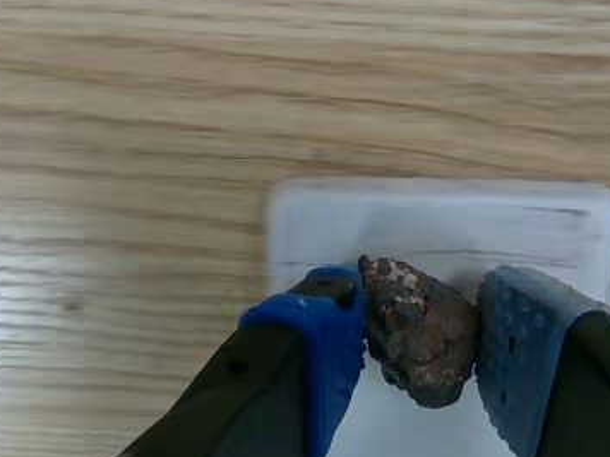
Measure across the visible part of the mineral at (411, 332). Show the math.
True size ≈ 2.2 cm
Edges: (364, 332), (477, 332)
Size in pixels = 477 − 364 = 113 px
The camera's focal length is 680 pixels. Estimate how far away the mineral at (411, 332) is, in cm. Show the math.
Depth = focal length × true size / size in pixels = 680 × 2.2 / 113 = 13.2 cm
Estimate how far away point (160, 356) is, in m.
0.14
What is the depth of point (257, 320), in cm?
11.3
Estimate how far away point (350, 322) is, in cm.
12.7
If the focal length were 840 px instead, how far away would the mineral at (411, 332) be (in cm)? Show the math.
Depth = focal length × true size / size in pixels = 840 × 2.2 / 113 = 16.4 cm
